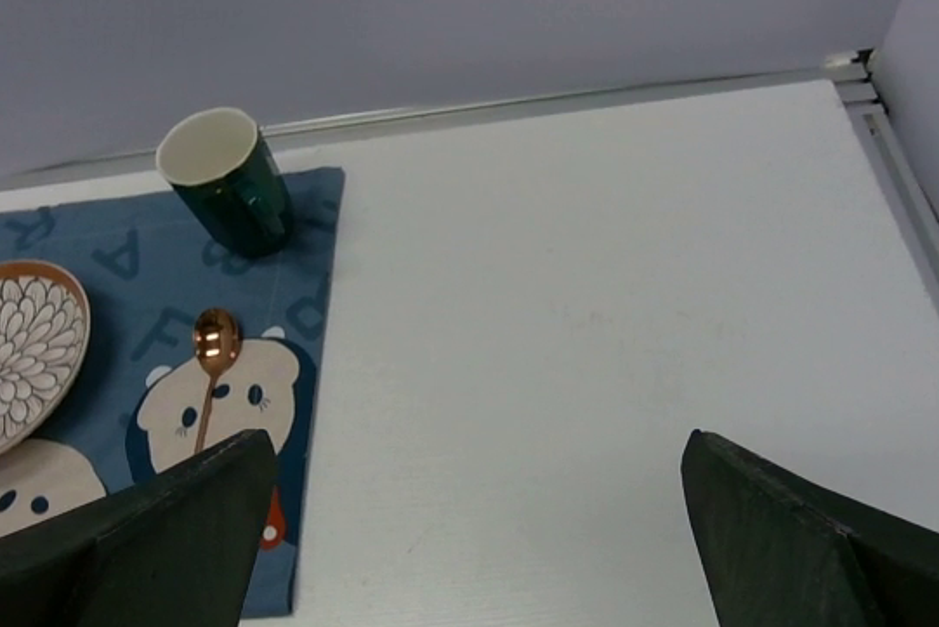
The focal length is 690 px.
After a left-right mirror of this image, would the cup sit in the left or right half?

right

Once the photo is flipped left to right, which side of the frame holds the cup, right or left?

right

